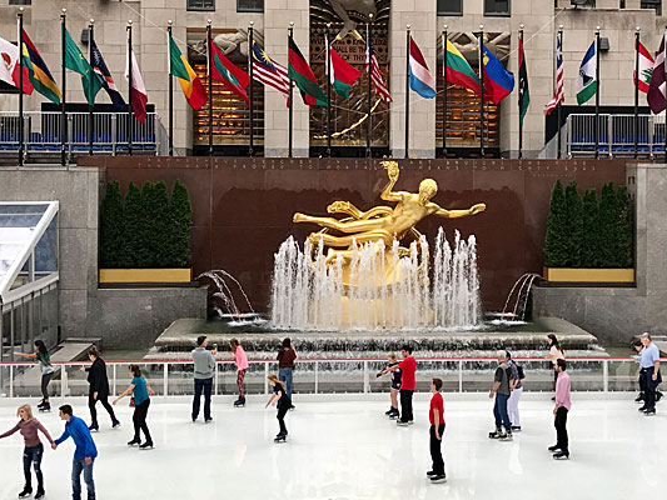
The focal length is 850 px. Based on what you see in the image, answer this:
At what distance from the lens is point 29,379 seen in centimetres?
1481

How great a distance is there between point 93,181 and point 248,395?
30.0 feet

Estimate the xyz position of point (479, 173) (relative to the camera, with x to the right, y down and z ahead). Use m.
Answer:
(3.97, -2.09, 23.09)

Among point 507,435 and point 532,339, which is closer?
point 507,435

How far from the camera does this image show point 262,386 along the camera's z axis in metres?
14.8

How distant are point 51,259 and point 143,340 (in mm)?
3006

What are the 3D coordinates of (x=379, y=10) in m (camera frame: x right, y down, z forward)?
(1.71, -8.85, 31.44)

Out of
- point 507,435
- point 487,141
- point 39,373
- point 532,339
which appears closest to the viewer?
point 507,435

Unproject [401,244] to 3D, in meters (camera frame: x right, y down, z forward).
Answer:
(1.72, -0.14, 21.66)

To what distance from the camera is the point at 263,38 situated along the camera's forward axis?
3064cm

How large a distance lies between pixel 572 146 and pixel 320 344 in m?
12.9

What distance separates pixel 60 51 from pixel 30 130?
4749mm

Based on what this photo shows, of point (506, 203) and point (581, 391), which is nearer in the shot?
point (581, 391)

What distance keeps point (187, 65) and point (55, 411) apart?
1210cm

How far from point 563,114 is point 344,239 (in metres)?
13.9

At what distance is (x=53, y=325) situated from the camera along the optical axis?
67.8 feet

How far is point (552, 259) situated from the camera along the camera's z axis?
73.8 ft

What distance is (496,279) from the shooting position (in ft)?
75.6

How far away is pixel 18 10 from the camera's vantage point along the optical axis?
103 ft

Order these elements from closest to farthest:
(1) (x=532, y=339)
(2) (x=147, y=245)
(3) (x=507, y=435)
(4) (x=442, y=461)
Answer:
(4) (x=442, y=461)
(3) (x=507, y=435)
(1) (x=532, y=339)
(2) (x=147, y=245)

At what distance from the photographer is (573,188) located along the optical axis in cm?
2261

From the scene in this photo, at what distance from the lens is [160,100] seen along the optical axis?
30.2m

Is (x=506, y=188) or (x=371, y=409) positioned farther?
(x=506, y=188)
